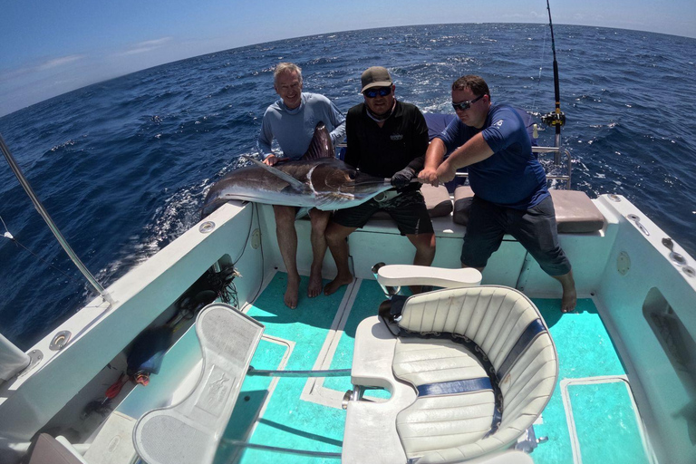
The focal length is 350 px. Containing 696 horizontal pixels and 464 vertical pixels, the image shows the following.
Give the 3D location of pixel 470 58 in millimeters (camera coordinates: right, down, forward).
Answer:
(5818, -8223, 16359)

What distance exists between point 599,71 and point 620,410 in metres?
18.6

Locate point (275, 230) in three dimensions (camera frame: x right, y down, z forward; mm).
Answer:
(-591, -11, 2834)

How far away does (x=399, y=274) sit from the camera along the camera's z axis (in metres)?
1.70

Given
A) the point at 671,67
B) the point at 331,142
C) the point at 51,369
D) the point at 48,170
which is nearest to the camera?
the point at 51,369

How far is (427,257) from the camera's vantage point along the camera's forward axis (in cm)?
250

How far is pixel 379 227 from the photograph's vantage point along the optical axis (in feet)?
8.49

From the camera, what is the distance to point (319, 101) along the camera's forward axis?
2.84 m

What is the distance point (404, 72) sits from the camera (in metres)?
13.5

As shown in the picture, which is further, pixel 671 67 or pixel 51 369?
pixel 671 67

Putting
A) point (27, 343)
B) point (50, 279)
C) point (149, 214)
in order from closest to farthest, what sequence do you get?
point (27, 343) < point (50, 279) < point (149, 214)

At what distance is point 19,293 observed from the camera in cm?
469

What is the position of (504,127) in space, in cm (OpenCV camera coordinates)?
(90, -60, 198)

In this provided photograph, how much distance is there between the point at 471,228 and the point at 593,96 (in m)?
12.6

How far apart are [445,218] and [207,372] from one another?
1.88 meters

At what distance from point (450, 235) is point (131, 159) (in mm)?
8937

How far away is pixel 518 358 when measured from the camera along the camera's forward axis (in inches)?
52.6

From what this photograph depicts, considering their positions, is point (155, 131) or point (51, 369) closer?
point (51, 369)

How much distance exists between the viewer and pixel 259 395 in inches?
80.7

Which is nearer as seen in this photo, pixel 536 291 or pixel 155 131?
pixel 536 291

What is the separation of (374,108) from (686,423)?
92.2 inches

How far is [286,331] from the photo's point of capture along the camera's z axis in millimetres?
2504

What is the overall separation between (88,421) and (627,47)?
3468 centimetres
